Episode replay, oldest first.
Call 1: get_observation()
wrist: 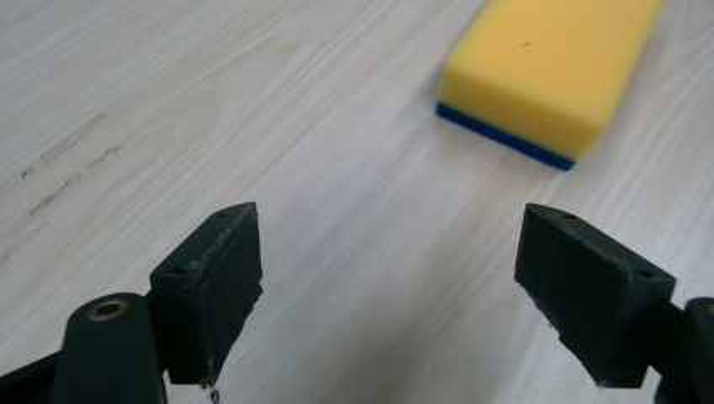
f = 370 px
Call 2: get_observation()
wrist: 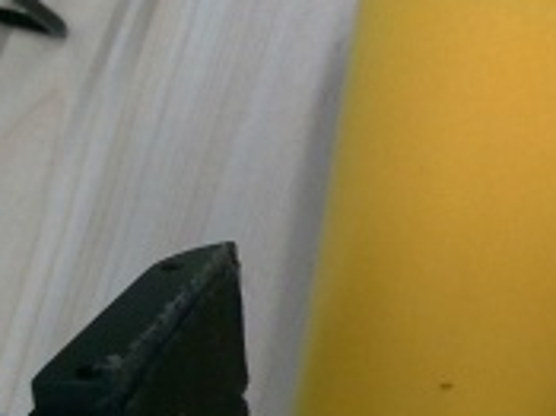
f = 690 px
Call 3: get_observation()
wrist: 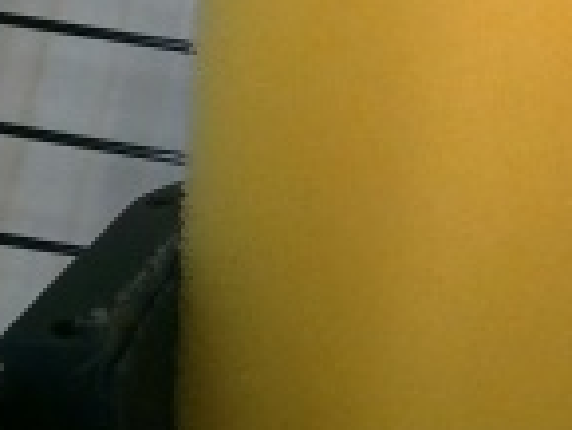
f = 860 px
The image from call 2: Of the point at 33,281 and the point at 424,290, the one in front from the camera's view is the point at 424,290.
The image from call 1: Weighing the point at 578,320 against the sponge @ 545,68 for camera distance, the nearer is the point at 578,320.
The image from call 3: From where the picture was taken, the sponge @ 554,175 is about 7 cm away.
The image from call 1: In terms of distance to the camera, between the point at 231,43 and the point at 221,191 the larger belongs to the point at 231,43.
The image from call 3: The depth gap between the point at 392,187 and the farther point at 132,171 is 11 cm.
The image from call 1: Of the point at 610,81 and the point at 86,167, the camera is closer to the point at 610,81.
